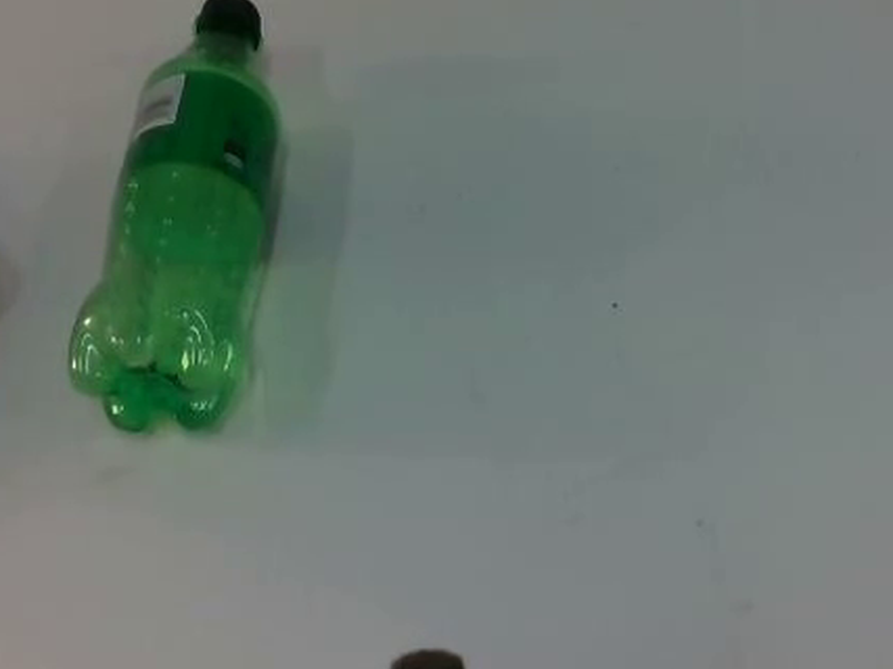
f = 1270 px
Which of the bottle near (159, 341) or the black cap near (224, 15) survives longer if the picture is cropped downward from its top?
The bottle.
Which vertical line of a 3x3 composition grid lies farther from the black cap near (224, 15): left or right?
Right.
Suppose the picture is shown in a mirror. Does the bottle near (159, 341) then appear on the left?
No.
